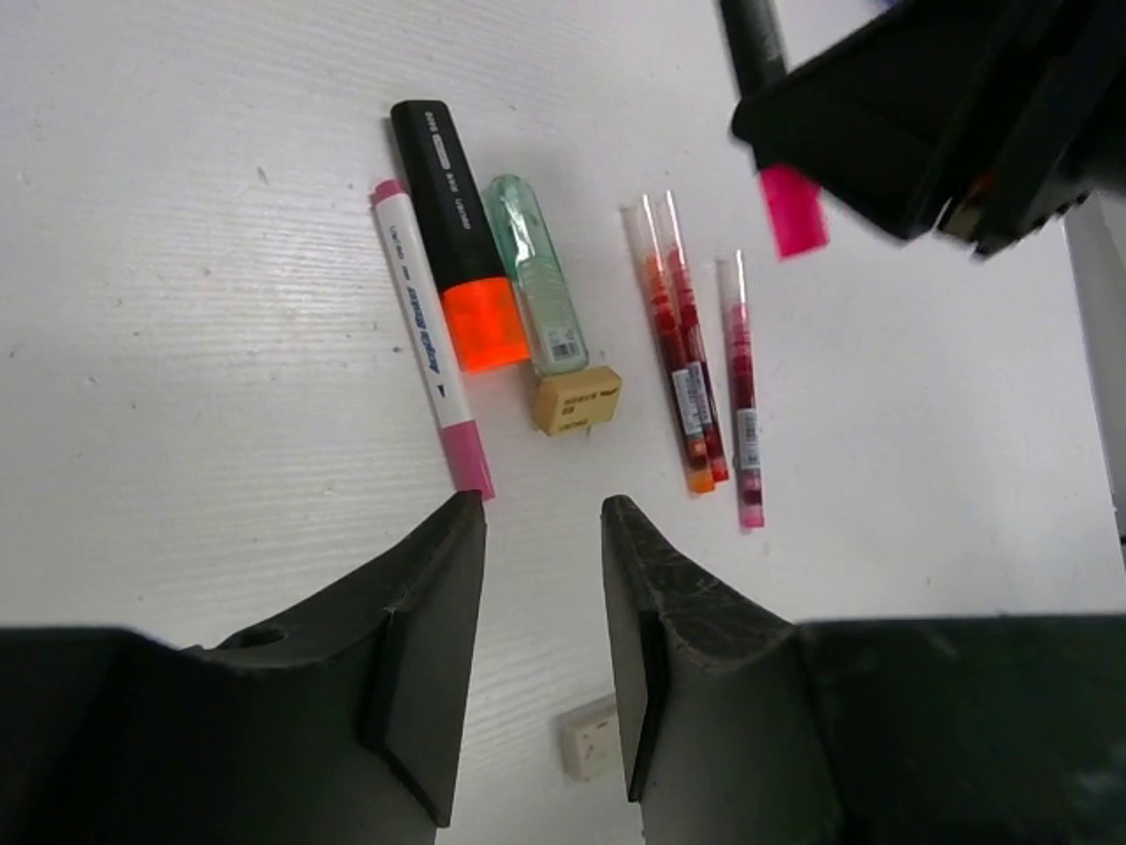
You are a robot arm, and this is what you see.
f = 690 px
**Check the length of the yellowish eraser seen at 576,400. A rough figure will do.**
4 centimetres.

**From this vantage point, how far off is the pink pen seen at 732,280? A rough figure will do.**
36 centimetres.

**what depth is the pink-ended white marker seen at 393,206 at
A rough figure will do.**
25 centimetres.

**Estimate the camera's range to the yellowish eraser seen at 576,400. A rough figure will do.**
27 centimetres.

